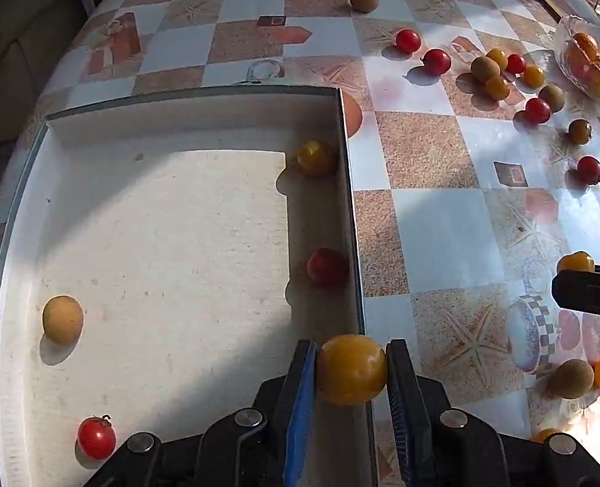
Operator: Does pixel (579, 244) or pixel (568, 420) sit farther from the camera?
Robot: pixel (579, 244)
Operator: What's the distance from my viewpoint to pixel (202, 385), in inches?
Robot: about 6.6 inches
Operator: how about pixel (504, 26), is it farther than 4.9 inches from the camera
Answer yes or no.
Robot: yes
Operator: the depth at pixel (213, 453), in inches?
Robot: about 2.6 inches
